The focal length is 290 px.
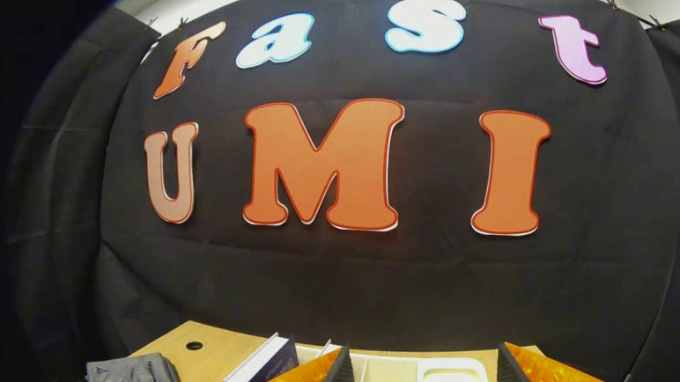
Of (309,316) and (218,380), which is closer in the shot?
(218,380)

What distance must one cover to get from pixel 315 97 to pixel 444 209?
0.376m

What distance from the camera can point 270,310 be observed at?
0.669m

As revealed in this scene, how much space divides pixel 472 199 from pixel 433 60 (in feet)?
1.116

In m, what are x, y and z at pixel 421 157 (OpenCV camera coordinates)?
(0.152, -0.074, 0.522)

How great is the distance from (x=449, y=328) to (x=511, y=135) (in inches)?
20.22

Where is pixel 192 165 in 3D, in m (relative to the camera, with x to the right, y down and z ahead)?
(-0.391, -0.090, 0.667)

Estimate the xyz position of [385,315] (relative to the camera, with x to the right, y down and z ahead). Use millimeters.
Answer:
(94, 325, 590)

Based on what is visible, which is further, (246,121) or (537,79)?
(246,121)

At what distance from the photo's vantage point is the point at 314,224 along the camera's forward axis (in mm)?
597

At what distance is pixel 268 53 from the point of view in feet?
2.003

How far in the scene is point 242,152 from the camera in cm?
62.5

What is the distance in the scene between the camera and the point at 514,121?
46.8 centimetres

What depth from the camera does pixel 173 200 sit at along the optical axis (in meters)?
0.693

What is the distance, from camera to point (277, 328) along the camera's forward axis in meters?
0.676

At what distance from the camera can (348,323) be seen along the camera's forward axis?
61.8 cm

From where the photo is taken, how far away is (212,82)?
2.129 feet

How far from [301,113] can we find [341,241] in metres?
0.317

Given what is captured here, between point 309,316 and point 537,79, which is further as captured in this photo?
point 309,316

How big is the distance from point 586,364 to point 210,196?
1176 millimetres

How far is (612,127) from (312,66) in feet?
2.290
